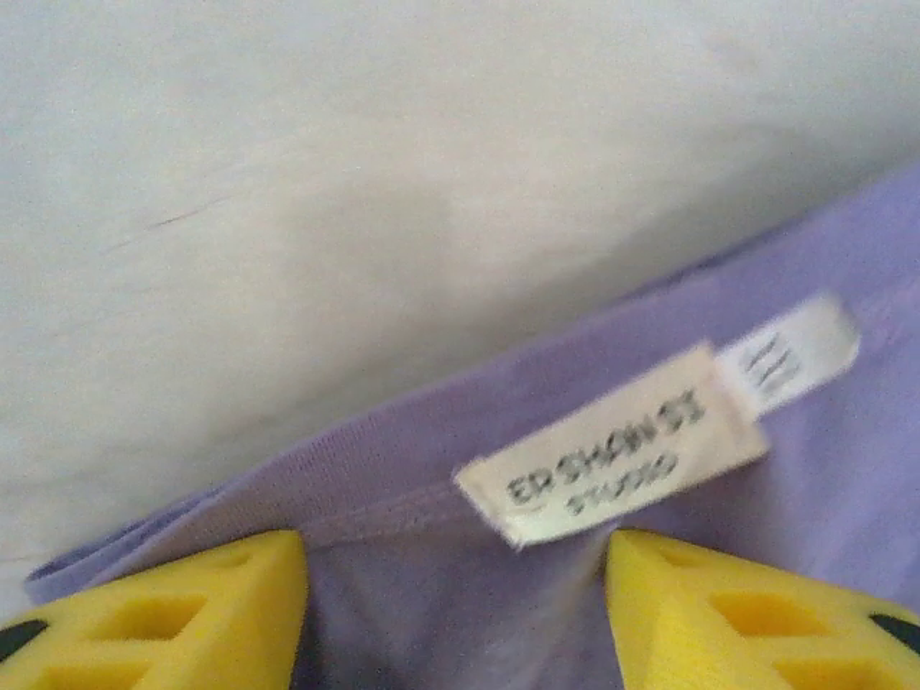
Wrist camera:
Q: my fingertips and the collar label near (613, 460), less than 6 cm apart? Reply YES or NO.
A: YES.
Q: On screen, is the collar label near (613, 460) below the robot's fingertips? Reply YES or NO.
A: NO.
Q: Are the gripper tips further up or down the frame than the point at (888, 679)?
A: Up.
